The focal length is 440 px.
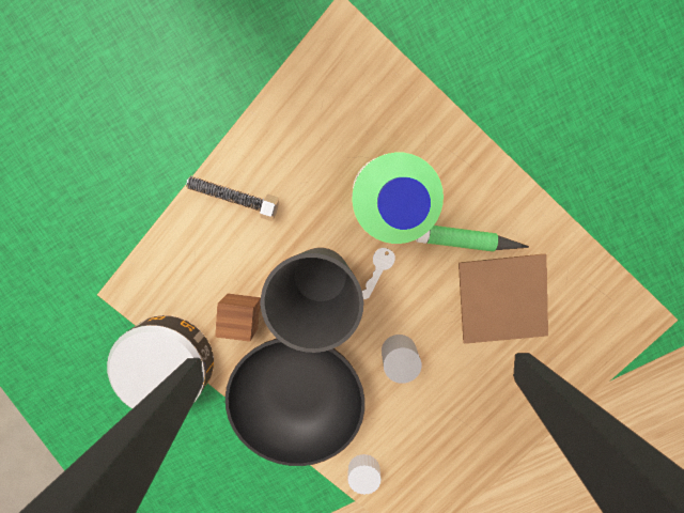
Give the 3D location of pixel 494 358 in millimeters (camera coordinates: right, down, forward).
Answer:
(140, 94, 405)

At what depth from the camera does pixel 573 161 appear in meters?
0.369

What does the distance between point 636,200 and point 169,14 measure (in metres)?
0.416

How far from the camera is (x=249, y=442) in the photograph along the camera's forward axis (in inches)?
15.48

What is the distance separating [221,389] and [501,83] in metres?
0.366

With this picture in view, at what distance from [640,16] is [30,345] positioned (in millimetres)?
597

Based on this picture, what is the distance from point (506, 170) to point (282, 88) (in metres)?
0.199

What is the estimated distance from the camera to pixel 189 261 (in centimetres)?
39.5

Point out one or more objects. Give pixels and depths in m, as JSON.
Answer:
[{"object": "cylinder", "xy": [401, 358], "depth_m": 0.375}, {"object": "bottle", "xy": [397, 198], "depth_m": 0.252}, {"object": "bowl", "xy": [294, 403], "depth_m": 0.415}, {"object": "marker", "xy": [468, 239], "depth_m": 0.368}, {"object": "key", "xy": [381, 265], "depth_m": 0.388}, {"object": "bolt", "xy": [236, 197], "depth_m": 0.368}]

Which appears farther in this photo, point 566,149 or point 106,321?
point 106,321

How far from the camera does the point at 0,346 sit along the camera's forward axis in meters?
0.416

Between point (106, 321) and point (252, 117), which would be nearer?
point (252, 117)

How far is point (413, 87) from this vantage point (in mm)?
361

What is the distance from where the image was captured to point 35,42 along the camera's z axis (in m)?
0.362

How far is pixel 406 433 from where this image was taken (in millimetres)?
423

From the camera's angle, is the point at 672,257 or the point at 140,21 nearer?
the point at 140,21

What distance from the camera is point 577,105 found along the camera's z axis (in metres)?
0.361

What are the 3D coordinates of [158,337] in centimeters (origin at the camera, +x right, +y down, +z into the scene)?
(-15.5, 6.8, 37.2)
